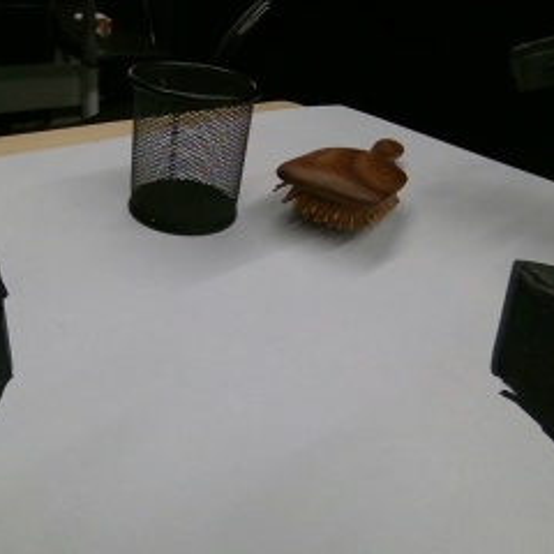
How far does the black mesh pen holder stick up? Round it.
Approximately 10 cm
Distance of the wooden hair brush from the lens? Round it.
Approximately 34 cm
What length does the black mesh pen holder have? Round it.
Approximately 13 cm
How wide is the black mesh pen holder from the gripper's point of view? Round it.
Approximately 8 cm
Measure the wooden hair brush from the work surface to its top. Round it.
Approximately 5 cm
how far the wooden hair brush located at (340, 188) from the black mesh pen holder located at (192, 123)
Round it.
Approximately 11 cm
